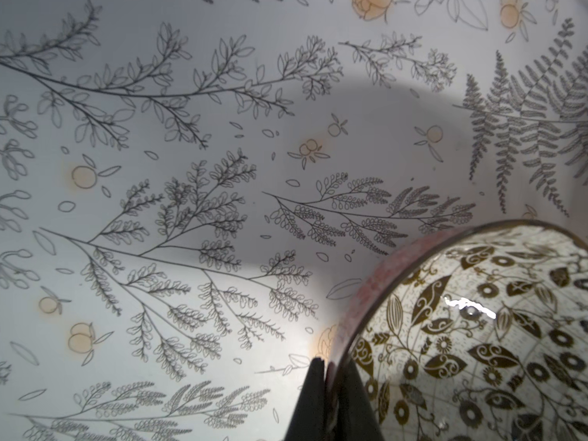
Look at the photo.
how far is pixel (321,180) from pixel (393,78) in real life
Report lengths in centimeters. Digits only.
5.8
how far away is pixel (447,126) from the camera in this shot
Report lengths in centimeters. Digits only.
12.5
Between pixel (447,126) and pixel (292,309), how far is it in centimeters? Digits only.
11.9
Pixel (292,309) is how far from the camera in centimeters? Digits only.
13.5
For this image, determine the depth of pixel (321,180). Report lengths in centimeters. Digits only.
12.7
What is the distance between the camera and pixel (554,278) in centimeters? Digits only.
10.3
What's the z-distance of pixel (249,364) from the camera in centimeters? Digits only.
13.7
